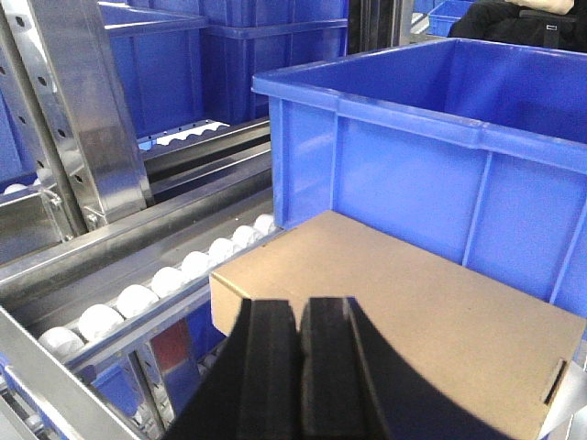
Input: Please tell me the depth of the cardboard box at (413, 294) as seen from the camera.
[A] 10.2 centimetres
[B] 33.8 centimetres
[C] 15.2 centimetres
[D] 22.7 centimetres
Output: B
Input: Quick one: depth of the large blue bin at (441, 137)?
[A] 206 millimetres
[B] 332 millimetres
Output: B
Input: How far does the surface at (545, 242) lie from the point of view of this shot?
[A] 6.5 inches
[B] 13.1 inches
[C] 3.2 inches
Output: B
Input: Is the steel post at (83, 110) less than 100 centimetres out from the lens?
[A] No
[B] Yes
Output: B
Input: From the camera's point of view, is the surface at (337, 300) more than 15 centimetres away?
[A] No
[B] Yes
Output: A
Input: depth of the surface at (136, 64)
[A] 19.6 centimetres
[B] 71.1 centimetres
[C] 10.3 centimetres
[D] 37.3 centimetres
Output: B
